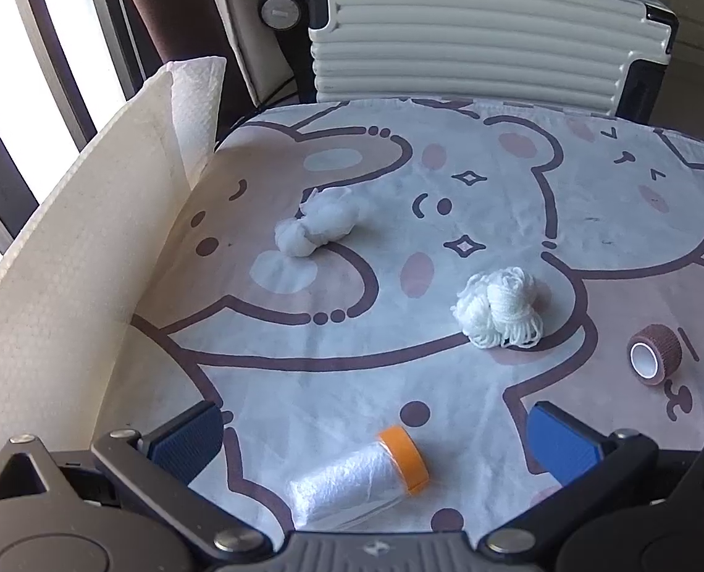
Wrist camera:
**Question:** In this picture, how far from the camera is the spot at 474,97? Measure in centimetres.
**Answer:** I'd estimate 56.0 centimetres.

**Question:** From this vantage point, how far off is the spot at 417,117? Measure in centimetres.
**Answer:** Maybe 54.2 centimetres.

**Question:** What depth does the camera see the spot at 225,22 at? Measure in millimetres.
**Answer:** Roughly 477 millimetres from the viewpoint.

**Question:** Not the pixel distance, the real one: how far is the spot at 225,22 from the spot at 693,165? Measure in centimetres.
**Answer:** The distance is about 62.8 centimetres.

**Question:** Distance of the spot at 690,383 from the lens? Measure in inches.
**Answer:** Depth: 11.9 inches.

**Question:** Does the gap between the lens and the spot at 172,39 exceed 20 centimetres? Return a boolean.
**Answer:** true

